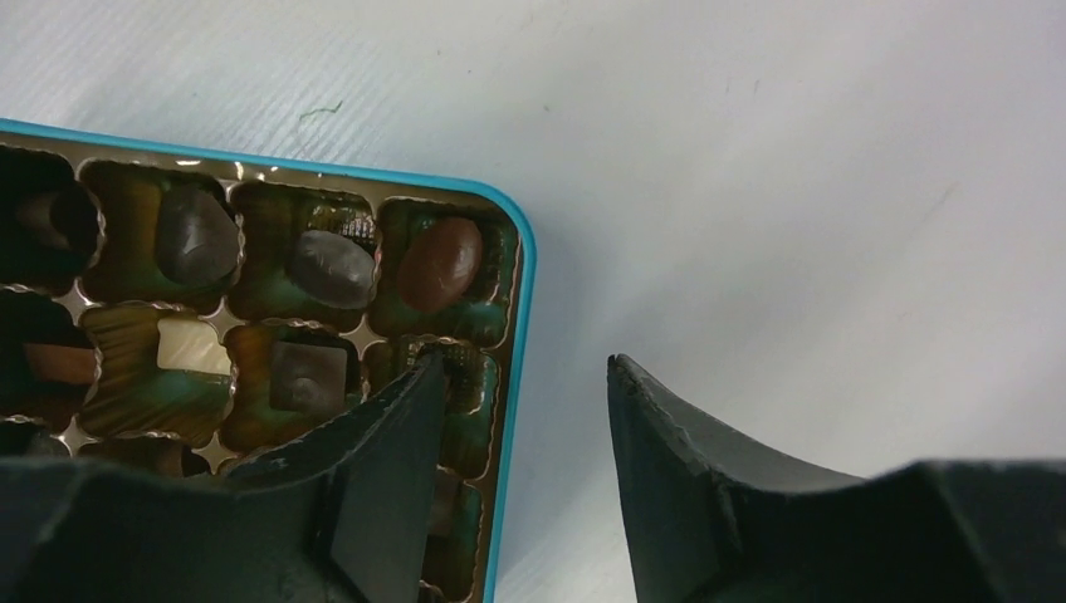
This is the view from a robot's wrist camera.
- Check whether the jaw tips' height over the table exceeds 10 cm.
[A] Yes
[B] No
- [B] No
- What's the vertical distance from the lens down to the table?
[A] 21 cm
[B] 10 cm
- [A] 21 cm
